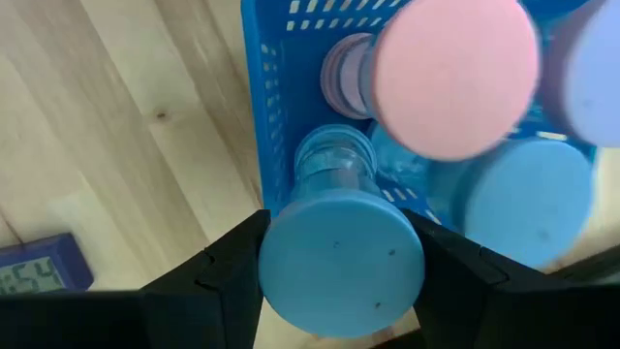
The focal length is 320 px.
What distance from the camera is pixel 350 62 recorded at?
0.451ft

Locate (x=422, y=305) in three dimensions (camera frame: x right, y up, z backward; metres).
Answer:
(0.031, -0.037, -0.086)

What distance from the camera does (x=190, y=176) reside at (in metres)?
0.180

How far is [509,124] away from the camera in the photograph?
0.272 feet

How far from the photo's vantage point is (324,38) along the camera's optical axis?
16.3 centimetres

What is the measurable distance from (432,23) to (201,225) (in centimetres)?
16.3

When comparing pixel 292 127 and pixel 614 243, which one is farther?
pixel 614 243

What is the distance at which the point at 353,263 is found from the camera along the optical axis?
0.080m

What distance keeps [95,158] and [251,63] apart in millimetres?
116

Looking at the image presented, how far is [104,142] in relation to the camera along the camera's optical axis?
169 mm

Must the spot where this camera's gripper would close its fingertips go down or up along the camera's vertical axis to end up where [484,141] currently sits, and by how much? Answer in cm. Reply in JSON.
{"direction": "up", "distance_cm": 2.7}

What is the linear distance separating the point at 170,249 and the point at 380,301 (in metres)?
0.150

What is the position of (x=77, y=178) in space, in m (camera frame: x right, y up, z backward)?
(-0.128, -0.004, -0.173)

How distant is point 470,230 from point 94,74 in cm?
18.3

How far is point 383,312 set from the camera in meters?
0.083

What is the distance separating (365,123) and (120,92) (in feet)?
0.431

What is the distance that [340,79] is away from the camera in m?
0.147

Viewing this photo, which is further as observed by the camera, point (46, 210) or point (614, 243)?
point (614, 243)

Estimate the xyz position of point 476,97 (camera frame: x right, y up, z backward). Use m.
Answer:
(0.043, 0.019, -0.080)

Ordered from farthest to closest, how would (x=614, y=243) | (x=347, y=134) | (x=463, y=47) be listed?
(x=614, y=243), (x=347, y=134), (x=463, y=47)

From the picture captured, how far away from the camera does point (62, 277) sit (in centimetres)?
17.4

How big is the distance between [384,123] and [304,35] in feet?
0.337

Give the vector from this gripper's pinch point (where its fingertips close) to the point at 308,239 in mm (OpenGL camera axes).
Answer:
(-10, 2, 31)

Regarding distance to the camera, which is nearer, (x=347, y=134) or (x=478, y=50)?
(x=478, y=50)

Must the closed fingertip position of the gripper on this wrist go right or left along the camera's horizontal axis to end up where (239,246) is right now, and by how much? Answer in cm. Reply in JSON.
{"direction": "left", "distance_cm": 2.7}

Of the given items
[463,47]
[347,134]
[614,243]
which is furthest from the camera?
[614,243]

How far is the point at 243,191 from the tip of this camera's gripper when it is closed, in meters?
0.092
